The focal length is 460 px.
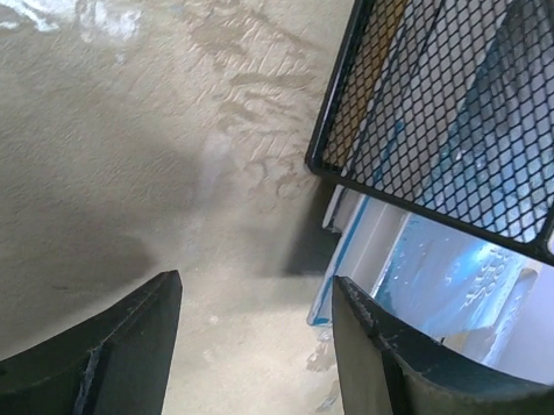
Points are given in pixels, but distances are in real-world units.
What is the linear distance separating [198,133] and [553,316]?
778mm

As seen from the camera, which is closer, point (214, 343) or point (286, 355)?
point (214, 343)

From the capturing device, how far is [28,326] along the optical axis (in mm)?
130

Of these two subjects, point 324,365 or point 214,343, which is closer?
point 214,343

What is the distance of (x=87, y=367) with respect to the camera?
7.7 centimetres

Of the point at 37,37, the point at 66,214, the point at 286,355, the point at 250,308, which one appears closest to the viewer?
the point at 37,37

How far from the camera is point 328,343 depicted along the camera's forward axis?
27.0cm

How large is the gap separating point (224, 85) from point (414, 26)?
0.252 feet

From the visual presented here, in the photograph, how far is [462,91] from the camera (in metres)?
0.157

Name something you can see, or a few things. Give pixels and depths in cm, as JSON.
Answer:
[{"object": "shelf", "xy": [459, 100], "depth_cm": 15.6}, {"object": "teal book", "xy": [447, 274], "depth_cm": 21.2}]

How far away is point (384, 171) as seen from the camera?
0.175 metres

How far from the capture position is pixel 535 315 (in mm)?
746

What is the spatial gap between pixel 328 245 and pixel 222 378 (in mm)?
82

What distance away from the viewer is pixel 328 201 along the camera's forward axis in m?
0.216

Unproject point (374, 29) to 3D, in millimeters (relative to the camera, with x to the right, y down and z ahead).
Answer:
(38, -71, 179)

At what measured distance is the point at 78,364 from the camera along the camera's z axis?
0.076m

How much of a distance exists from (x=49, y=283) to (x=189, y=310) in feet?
0.190

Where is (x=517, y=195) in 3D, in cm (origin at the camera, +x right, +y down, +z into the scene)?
(7.6, -0.4, 14.2)
